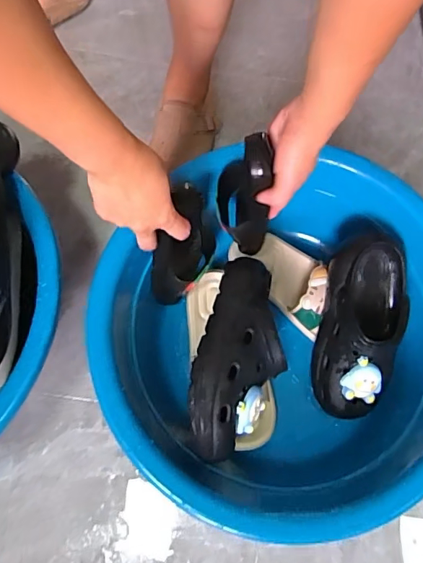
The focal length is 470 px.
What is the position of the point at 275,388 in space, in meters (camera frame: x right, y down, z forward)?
(0.093, 0.147, 0.680)

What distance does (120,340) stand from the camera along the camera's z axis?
575 mm

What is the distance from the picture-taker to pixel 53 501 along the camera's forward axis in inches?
25.75

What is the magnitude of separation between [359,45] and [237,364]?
34.9cm

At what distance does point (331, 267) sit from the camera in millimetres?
640

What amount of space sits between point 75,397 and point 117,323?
0.178 m

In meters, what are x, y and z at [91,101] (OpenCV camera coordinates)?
(-0.091, -0.139, 0.351)

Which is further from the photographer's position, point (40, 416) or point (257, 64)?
point (257, 64)

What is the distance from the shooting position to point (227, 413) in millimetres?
521

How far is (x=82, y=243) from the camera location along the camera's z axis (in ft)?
2.460

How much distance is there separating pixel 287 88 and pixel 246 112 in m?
0.088

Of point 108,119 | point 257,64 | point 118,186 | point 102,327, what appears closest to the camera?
point 108,119

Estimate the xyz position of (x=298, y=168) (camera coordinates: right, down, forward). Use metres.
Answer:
(0.088, -0.115, 0.453)

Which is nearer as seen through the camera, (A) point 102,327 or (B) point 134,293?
(A) point 102,327

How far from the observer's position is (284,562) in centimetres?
62.6

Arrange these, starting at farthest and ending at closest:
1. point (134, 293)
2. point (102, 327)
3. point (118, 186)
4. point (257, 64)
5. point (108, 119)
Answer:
point (257, 64), point (134, 293), point (102, 327), point (118, 186), point (108, 119)

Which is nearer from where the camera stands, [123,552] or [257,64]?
[123,552]

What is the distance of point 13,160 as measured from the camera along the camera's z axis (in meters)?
0.597

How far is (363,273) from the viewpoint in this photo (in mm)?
613

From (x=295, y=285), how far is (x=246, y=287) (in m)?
0.138

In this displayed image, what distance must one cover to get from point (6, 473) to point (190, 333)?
0.291 metres

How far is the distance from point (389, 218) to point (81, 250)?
464 millimetres

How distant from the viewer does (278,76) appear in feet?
2.714
